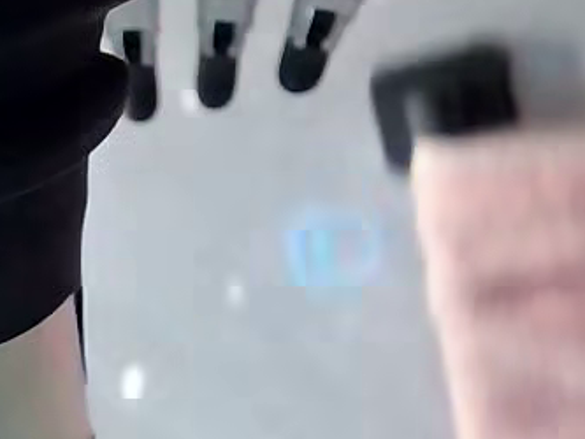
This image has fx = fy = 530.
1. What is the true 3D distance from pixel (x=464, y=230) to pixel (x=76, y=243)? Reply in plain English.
27.0 cm or so.
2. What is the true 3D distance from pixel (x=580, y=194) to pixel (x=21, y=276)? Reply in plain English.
28.9 cm or so.
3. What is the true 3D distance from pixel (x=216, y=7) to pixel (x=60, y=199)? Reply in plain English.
8.9 cm or so.
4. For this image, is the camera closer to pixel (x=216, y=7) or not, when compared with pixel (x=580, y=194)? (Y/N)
Y
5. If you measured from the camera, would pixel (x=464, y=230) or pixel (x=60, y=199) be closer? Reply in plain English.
Pixel (x=60, y=199) is closer to the camera.
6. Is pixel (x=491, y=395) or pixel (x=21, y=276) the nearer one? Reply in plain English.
Pretty sure it's pixel (x=21, y=276).
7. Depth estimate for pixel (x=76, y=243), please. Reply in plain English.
It's about 8.4 cm away.
